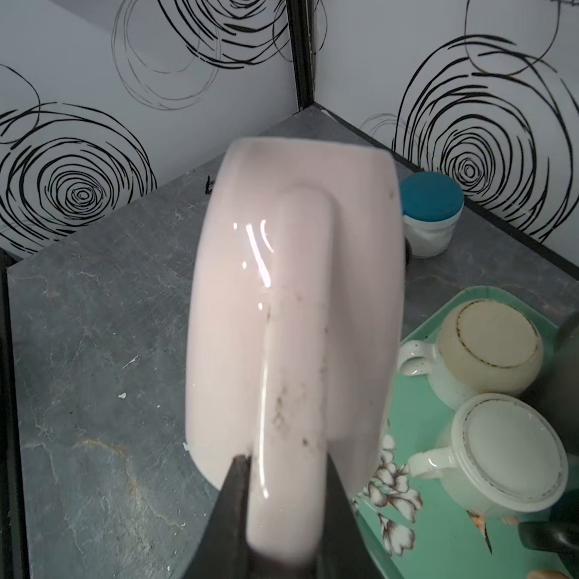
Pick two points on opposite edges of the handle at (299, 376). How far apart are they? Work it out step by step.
Physical size ≈ 1.4 cm
Opposite edges: (262, 374), (326, 379)
Size in the image = sqrt((326 - 262)^2 + (379 - 374)^2) = 64 px
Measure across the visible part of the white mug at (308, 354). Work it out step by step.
Physical size ≈ 6.5 cm
Opposite edges: (188, 343), (394, 362)
Size in the image = sqrt((394 - 188)^2 + (362 - 343)^2) = 207 px
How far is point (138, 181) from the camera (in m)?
0.726
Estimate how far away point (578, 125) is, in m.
0.395
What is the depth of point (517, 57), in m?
0.417
